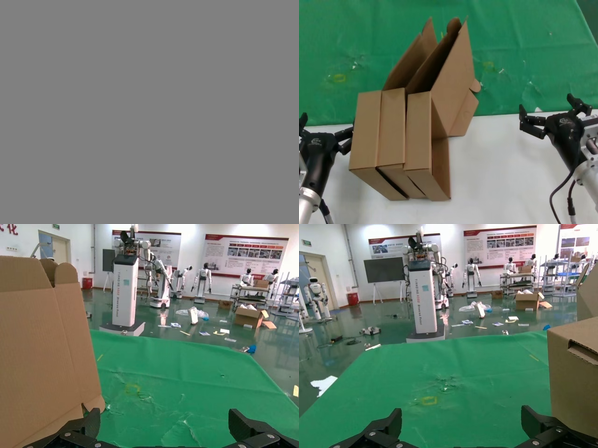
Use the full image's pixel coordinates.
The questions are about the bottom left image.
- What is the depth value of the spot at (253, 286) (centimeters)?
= 538.1
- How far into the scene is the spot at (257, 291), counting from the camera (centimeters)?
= 526.5
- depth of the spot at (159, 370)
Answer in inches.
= 22.1
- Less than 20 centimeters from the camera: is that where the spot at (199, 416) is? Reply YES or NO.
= NO
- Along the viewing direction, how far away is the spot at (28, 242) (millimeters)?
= 4484
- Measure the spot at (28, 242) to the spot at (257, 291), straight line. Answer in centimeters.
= 625.0
